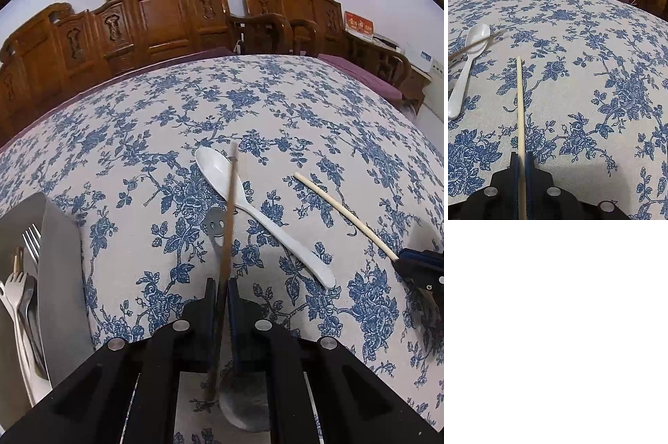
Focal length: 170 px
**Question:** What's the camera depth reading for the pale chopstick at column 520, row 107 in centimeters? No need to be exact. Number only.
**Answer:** 15

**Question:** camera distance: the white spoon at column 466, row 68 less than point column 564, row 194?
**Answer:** No.

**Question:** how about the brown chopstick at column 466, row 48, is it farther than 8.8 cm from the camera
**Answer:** Yes.

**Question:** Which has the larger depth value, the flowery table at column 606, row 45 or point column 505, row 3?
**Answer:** point column 505, row 3

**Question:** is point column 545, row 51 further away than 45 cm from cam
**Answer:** No.

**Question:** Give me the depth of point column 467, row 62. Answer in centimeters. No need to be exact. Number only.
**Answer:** 18

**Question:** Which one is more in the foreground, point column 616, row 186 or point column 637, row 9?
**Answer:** point column 616, row 186

